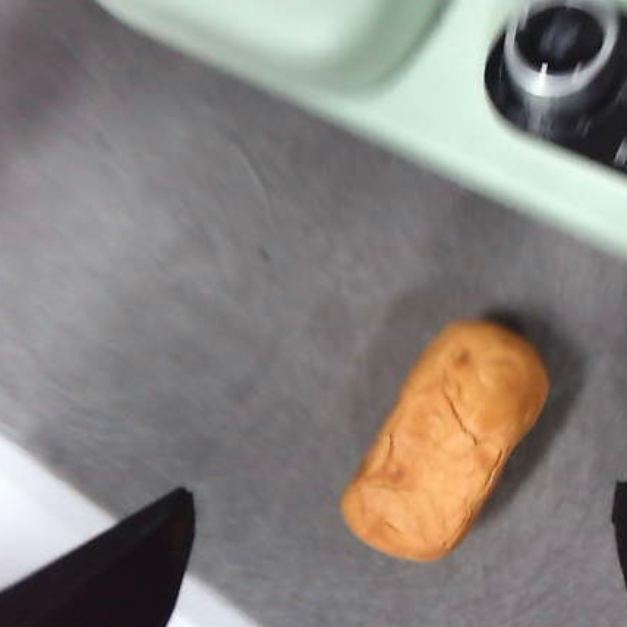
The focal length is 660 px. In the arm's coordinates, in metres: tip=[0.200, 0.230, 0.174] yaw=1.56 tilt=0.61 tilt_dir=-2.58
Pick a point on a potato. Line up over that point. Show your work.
Potato: at (446, 441)
Where the gripper would land: (533, 472)
Offset right in the image ~ -0.022 m
Offset up in the image ~ 0.013 m
Image right, in the arm's axes = (cos(yaw), sin(yaw)) = (cos(1.56), sin(1.56)) = (0.011, 1.000)
Image up, in the arm's axes = (-sin(yaw), cos(yaw)) = (-1.000, 0.011)
Move = offset right * image right + offset up * image up = -0.022 * (0.011, 1.000) + 0.013 * (-1.000, 0.011) = (-0.013, -0.022) m
New position = tip + move = (0.200, 0.230) + (-0.013, -0.022) = (0.187, 0.208) m
Length of the move = sqrt((-0.013)**2 + (-0.022)**2) = 0.026 m
Lined up before the move (within 0.02 m)? 0.026 >= 0.02, so no
